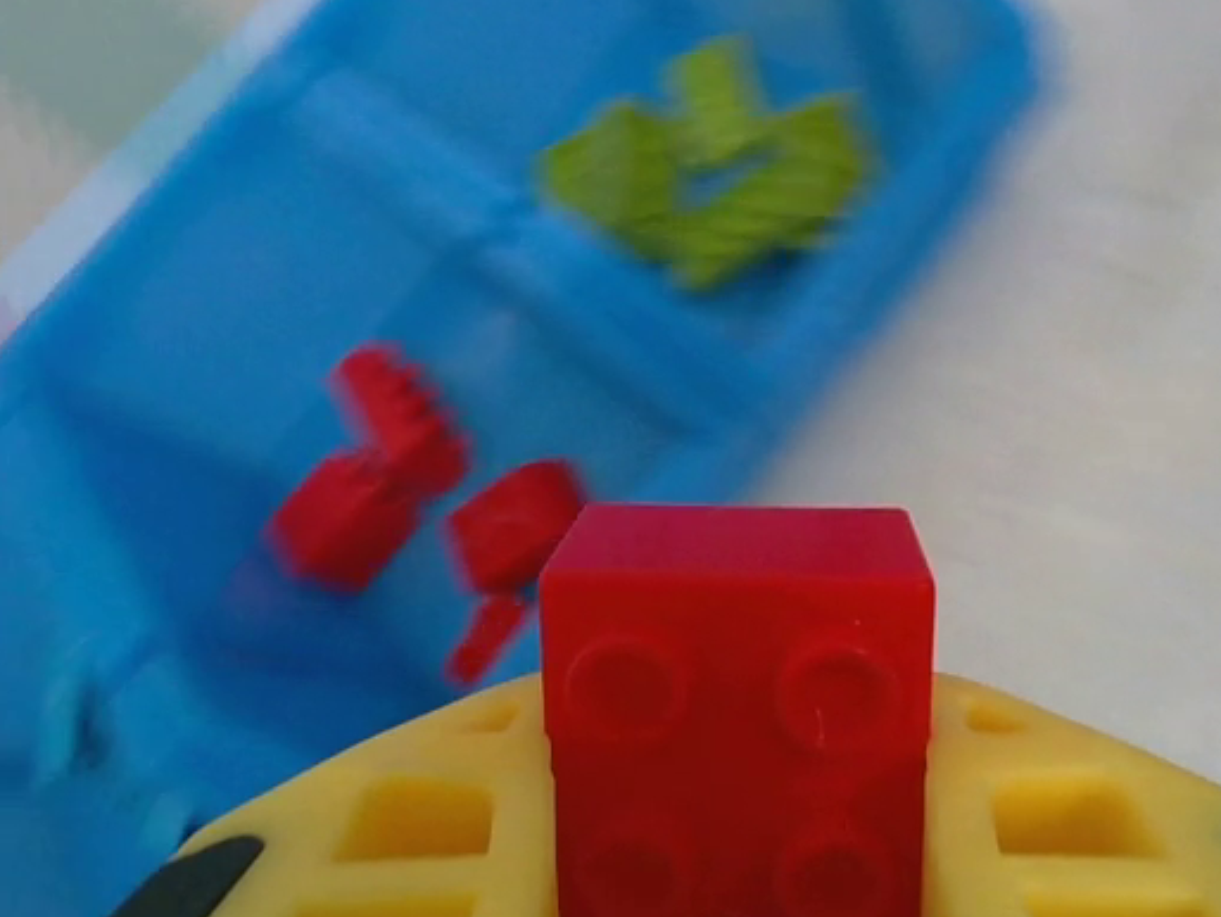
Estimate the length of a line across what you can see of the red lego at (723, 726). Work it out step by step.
True size ≈ 2.9 cm
Edges: (547, 726), (930, 726)
Size in pixels = 930 - 547 = 383 px
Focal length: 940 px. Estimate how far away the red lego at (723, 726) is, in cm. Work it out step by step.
Depth = focal length × true size / size in pixels = 940 × 2.9 / 383 = 7.1 cm
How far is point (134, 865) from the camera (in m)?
0.349
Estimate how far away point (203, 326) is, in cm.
37.3
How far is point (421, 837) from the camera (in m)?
0.065
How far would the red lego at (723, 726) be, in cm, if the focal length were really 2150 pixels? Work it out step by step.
Depth = focal length × true size / size in pixels = 2150 × 2.9 / 383 = 16.3 cm
